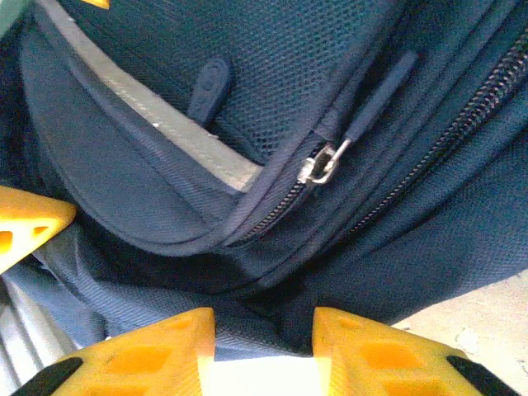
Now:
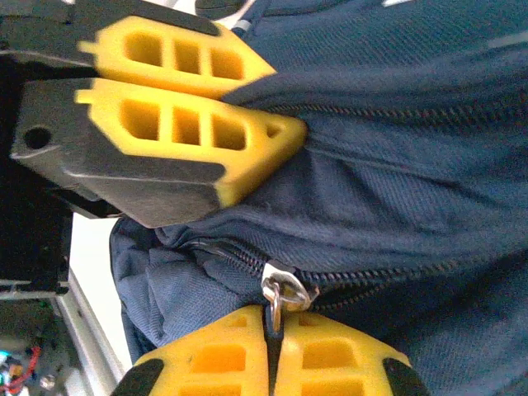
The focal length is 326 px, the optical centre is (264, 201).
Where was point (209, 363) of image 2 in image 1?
on the gripper
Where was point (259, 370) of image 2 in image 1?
on the gripper
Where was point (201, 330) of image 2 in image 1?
on the gripper
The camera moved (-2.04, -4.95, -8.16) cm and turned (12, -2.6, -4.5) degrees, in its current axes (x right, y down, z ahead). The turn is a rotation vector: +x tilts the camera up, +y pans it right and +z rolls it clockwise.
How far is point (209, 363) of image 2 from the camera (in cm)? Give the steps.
Match in image 1: it moves with the camera, so can't triangulate
Depth by eye ≈ 7.2 cm
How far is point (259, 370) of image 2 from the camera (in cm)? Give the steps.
Match in image 1: it moves with the camera, so can't triangulate
Depth by eye ≈ 6.0 cm
